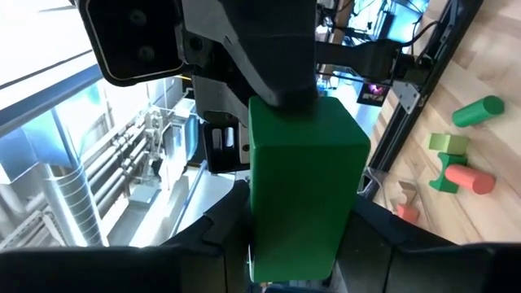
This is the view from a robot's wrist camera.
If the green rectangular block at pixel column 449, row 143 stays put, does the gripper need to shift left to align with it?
No.

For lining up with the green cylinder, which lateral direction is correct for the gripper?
Right.

